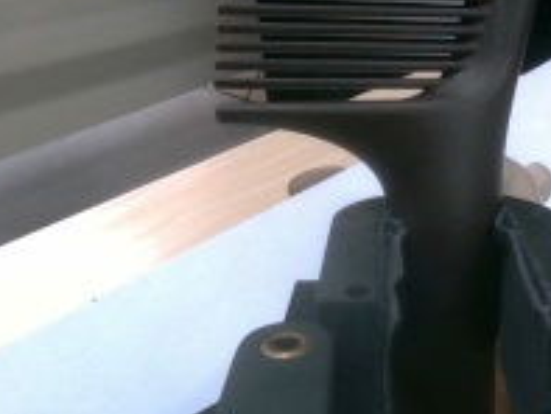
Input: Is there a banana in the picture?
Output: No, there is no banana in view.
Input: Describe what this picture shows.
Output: A dark wide-toothed comb stands upright between the dark jaws of a gripper, with a white surface and a strip of light wood behind it.
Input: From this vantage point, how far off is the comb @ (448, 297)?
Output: 8.3 cm
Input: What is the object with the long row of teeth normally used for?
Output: Combing or detangling hair.
